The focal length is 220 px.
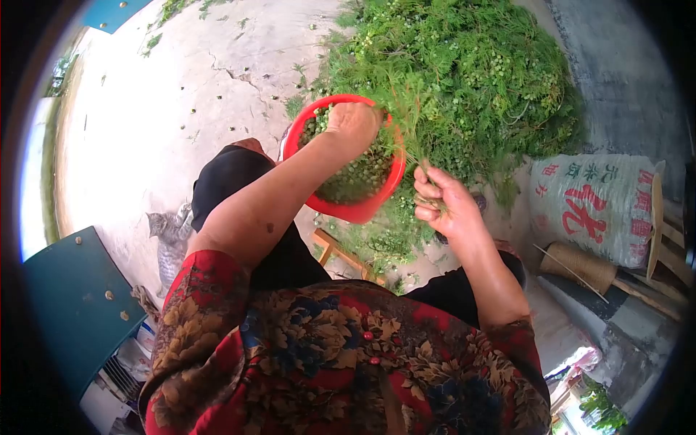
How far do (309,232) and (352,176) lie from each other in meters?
0.321

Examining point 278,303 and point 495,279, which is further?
point 495,279

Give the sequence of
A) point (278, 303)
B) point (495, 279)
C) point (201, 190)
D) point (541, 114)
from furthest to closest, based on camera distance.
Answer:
point (541, 114)
point (495, 279)
point (201, 190)
point (278, 303)

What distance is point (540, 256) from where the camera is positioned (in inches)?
35.45

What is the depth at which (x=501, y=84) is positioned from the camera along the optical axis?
1.660 ft

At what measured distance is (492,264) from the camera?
0.285 metres

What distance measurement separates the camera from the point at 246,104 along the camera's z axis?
0.656m

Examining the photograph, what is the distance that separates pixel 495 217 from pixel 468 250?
27.26 inches

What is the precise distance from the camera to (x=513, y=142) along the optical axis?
75.5 centimetres

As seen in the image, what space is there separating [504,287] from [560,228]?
2.117 feet

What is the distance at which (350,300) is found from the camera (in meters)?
0.255

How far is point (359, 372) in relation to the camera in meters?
0.174

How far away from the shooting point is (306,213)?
2.448 ft

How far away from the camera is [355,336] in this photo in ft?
0.700

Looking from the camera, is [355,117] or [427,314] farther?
[355,117]

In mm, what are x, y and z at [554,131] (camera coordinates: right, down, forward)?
(843, -359, 651)

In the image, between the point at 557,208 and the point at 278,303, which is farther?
the point at 557,208

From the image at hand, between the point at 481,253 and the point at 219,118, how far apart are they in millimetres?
899

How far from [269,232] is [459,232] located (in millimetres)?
251

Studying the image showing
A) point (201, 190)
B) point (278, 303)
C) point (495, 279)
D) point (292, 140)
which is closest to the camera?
point (278, 303)

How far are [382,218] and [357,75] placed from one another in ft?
1.631

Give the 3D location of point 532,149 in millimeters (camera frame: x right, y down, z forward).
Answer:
(727, -275, 713)

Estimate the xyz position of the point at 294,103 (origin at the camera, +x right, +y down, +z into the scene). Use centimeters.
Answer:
(-22.9, -37.3, 66.8)
